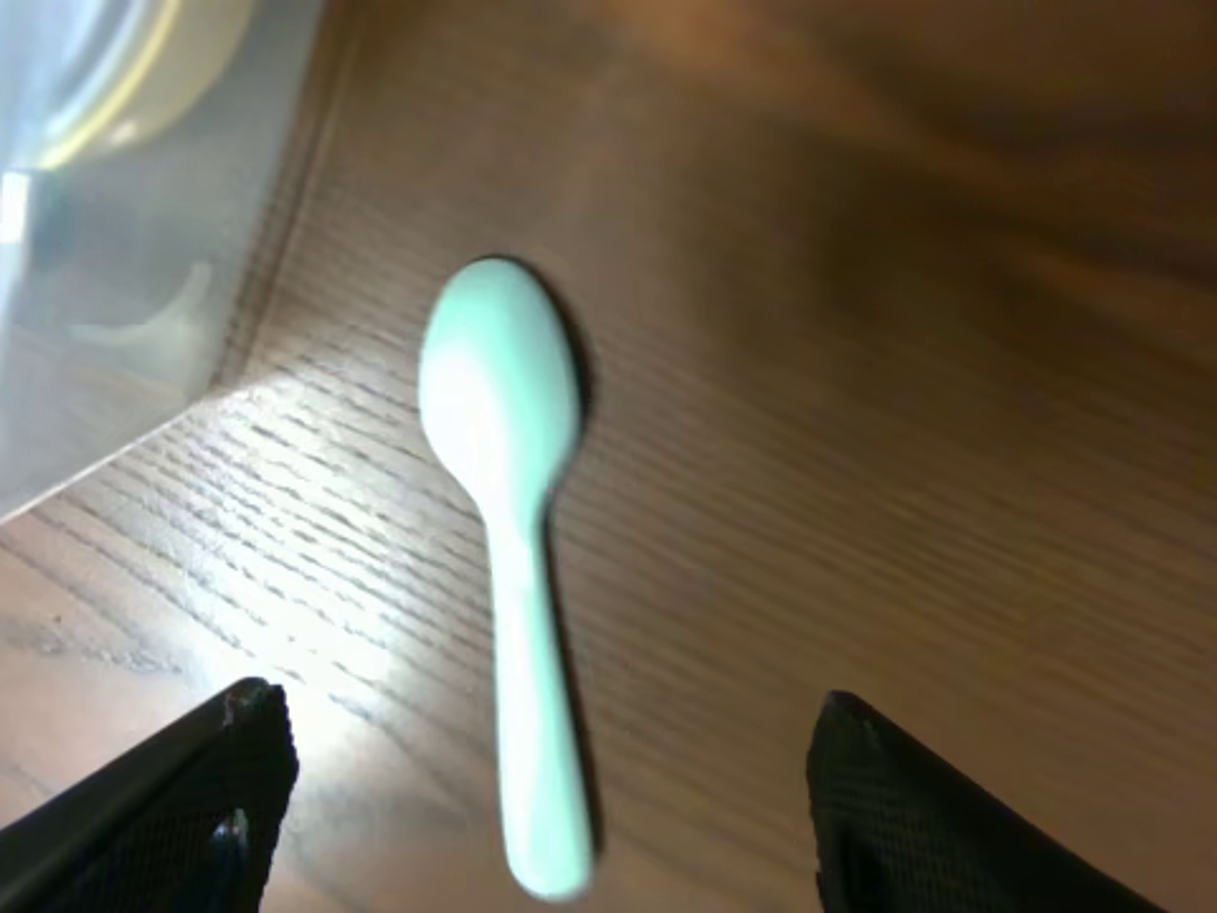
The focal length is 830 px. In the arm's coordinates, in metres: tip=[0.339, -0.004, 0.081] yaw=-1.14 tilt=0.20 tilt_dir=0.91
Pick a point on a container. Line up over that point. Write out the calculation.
Container: at (8, 153)
Going straight down, the gripper lands at: (582, 501)
Gap right in the picture ≈ -0.130 m
Gap up in the picture ≈ 0.077 m
Picture right, in the arm's axes = (cos(yaw), sin(yaw)) = (cos(-1.14), sin(-1.14)) = (0.418, -0.909)
Picture up, in the arm's axes = (-sin(yaw), cos(yaw)) = (0.909, 0.418)
Move = gap right * picture right + gap up * picture up = -0.130 * (0.418, -0.909) + 0.077 * (0.909, 0.418) = (0.016, 0.150) m
Goal = tip + move = (0.339, -0.004) + (0.016, 0.150) = (0.355, 0.146) m
Distance to move = sqrt(0.016^2 + 0.150^2) = 0.151 m
Lined up before moving (within 0.02 m)? 0.151 >= 0.02, so no
